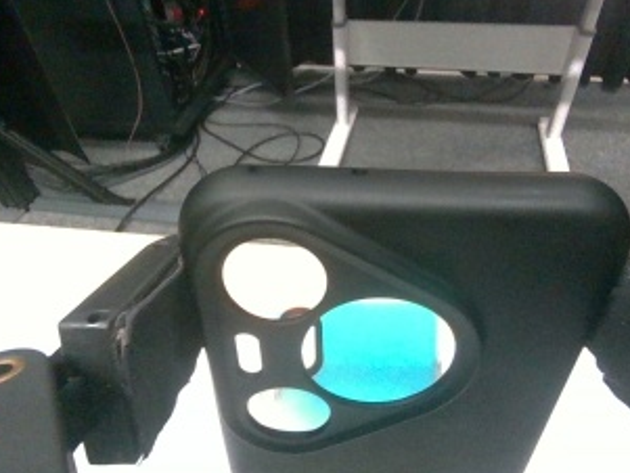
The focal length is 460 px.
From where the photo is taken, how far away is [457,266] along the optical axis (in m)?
0.07

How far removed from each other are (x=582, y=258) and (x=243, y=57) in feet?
6.49

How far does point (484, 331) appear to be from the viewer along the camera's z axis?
81 mm

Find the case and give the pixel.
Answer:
(405, 327)

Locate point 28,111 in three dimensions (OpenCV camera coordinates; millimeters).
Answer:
(-829, -362, 1364)

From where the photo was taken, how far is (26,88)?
1309 mm

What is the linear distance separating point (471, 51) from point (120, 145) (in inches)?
49.30

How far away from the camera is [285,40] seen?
4.839 feet

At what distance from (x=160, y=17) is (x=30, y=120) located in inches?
22.66

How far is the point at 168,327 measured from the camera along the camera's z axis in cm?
7.9

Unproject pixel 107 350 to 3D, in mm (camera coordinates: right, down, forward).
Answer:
(-30, 16, 67)

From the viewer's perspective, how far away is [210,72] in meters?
1.88

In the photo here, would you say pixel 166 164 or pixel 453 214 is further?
pixel 166 164

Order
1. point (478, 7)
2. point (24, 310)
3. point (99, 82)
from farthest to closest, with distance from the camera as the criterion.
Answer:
point (478, 7)
point (99, 82)
point (24, 310)

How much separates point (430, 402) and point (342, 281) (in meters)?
0.03

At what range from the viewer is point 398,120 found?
1747 mm

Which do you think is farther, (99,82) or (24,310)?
(99,82)

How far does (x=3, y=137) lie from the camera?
136.3cm
